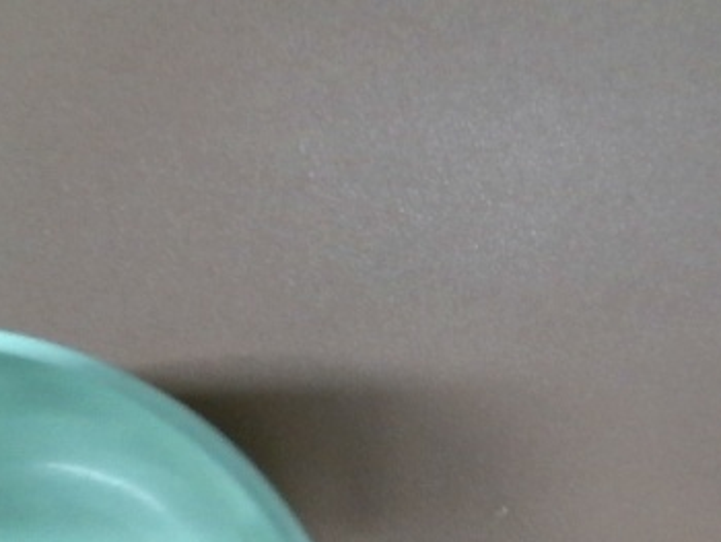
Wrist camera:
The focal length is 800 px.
In the real scene, point (252, 48) and point (491, 260) are separated by 6cm, point to point.
Looking through the camera, point (338, 19) is about 16cm away.
Seen from the camera, point (252, 48) lies at a depth of 16cm.
The depth of point (627, 17) is 17cm.
Relative to the camera, point (491, 260) sits at a depth of 16cm.
The camera is separated from point (491, 77) by 16cm.
